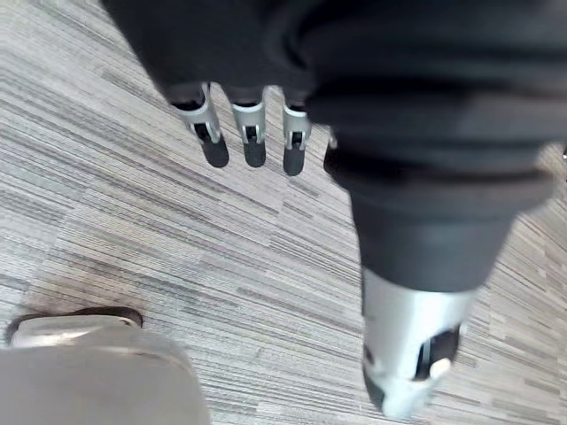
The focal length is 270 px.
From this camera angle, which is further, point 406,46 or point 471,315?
point 471,315

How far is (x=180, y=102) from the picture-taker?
11.7cm

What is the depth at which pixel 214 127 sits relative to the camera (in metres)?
0.15

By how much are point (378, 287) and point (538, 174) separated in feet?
0.12

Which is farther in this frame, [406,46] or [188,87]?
[188,87]

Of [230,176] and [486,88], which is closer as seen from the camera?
[486,88]

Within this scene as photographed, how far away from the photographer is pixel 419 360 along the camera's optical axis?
0.209 feet

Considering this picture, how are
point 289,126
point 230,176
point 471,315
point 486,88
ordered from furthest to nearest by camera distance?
point 471,315 > point 230,176 > point 289,126 > point 486,88

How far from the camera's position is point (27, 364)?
19.0 centimetres

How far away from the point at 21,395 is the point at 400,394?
22.7 cm

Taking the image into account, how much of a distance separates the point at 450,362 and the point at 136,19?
0.374 ft

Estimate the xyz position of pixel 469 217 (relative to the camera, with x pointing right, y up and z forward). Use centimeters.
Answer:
(3.3, 0.1, 5.0)

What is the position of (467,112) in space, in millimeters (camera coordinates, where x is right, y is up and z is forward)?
(28, 17, 42)

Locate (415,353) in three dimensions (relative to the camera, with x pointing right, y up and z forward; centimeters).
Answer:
(2.9, -3.1, 6.3)

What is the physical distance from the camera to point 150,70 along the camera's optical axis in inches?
3.40

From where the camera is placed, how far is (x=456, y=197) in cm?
4.8

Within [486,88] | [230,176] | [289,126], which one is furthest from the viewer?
[230,176]

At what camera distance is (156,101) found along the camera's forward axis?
1.728 ft

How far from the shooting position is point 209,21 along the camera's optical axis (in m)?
0.06

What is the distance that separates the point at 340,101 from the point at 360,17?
0.01m

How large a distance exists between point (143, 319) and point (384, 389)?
540 millimetres

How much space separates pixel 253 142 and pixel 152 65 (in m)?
0.10

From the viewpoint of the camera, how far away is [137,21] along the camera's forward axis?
0.07 metres
